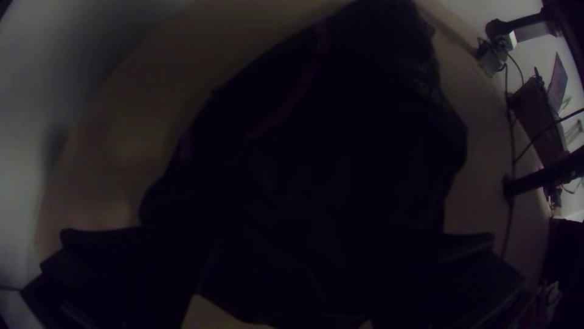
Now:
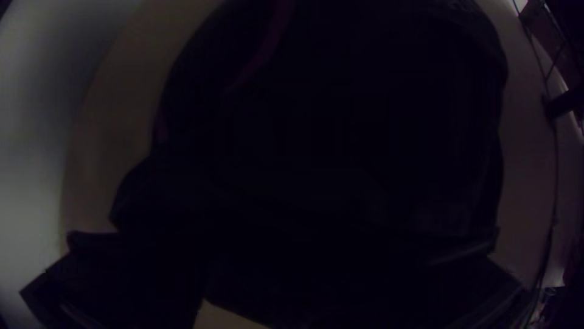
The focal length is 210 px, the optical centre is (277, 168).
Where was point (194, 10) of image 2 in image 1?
[228, 44]
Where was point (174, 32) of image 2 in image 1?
[206, 58]
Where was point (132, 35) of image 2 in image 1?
[165, 41]
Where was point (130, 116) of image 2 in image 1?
[152, 120]
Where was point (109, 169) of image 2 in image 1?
[120, 160]
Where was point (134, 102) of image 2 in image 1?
[158, 110]
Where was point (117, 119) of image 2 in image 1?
[137, 118]
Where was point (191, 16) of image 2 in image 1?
[224, 49]
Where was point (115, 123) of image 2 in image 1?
[135, 122]
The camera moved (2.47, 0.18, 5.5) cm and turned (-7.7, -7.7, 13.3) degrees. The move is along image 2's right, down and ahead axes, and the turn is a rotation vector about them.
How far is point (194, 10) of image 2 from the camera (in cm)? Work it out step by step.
Match in image 1: (228, 44)
Lens distortion: too large to triangulate
Depth by eye ≈ 20.5 cm
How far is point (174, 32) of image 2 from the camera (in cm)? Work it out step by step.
Match in image 1: (206, 58)
Lens distortion: too large to triangulate
Depth by eye ≈ 20.5 cm
